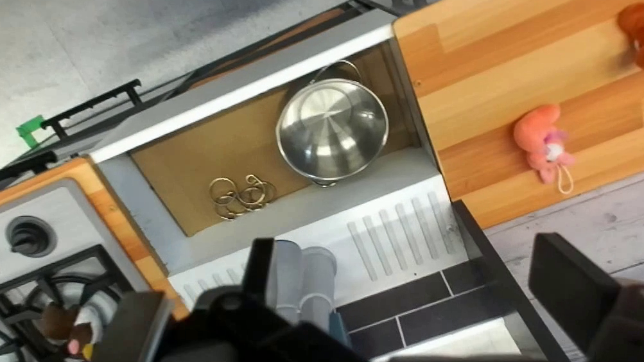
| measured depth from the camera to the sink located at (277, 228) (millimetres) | 531 |
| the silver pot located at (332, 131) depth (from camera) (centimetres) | 53 |
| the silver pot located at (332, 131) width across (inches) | 5 |
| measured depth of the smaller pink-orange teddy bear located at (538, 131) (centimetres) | 45 |
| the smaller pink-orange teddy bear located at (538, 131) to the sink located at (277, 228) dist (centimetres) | 29 |
